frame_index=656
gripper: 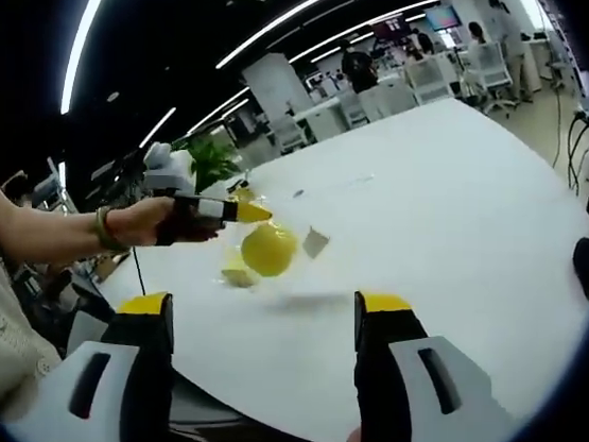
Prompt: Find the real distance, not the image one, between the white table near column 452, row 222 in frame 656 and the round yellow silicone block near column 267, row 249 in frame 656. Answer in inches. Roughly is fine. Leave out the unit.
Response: 12

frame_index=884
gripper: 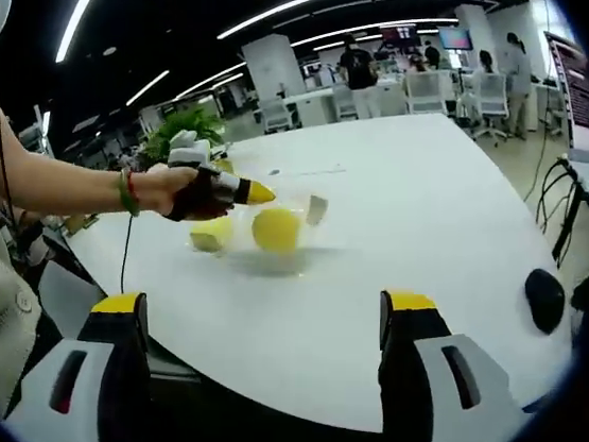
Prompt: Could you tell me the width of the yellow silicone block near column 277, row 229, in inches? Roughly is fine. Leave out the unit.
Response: 3

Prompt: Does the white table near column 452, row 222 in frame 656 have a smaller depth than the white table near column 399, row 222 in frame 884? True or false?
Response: True

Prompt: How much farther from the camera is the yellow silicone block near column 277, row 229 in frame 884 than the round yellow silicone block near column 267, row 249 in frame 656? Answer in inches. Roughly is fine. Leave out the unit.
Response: 2

